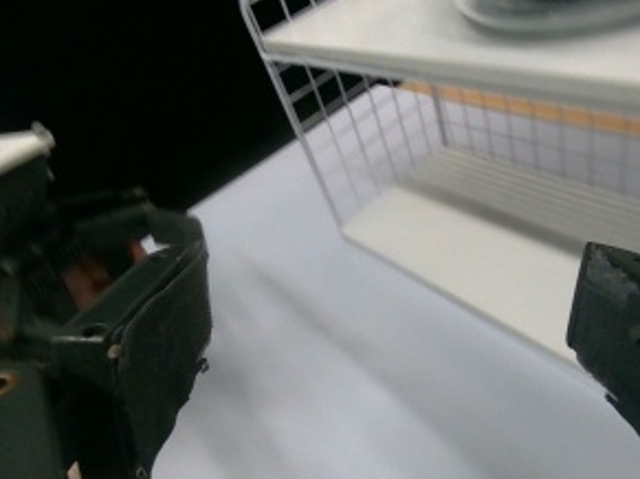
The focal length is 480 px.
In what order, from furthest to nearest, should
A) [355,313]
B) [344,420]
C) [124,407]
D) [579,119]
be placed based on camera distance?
[579,119]
[355,313]
[344,420]
[124,407]

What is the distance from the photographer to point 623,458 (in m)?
0.249

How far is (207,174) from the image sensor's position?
2.430 ft

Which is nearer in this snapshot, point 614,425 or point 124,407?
point 124,407

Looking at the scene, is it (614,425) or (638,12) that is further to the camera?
(614,425)

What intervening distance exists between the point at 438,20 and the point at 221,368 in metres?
0.305

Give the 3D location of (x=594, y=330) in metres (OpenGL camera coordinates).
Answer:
(0.051, -0.017, -0.086)

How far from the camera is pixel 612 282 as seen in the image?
8.0cm

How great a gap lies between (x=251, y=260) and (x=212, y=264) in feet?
0.159

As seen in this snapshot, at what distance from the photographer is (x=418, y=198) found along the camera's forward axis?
45.5cm

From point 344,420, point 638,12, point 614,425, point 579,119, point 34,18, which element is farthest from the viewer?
point 34,18

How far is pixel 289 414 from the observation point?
345mm

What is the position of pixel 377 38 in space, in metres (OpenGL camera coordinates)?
(0.033, 0.115, -0.274)

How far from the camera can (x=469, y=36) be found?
0.233 metres

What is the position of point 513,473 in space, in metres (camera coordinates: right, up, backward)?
(0.110, -0.133, -0.263)

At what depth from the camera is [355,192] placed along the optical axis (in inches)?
20.34

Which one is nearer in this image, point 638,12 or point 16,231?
point 638,12

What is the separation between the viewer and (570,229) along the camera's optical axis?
1.181 ft

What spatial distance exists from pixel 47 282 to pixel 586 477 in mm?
321

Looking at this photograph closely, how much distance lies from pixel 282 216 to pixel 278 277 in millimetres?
98

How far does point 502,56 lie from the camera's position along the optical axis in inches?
8.03

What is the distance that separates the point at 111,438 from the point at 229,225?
50.3 centimetres

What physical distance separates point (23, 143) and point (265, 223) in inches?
11.43
